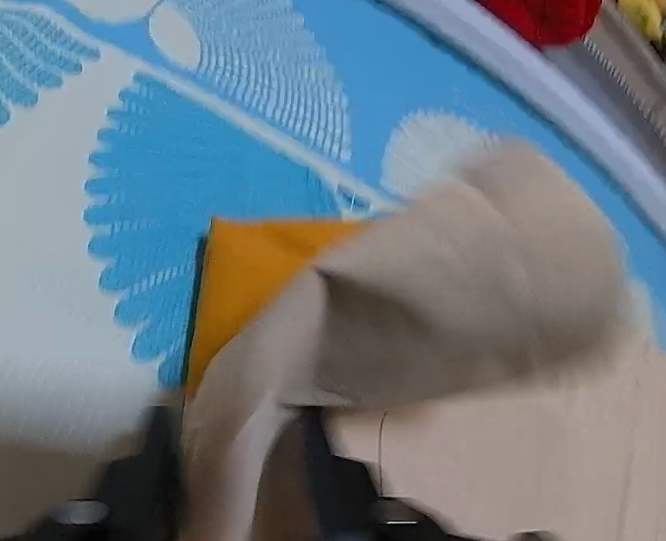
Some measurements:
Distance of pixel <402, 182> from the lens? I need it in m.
0.287

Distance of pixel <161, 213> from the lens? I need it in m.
0.186

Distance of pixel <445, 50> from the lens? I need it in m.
0.431

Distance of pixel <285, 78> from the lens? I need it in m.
0.270

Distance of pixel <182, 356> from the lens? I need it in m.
0.167

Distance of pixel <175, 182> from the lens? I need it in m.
0.196

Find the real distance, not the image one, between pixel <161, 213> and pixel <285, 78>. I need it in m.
0.132

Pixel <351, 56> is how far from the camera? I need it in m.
0.324

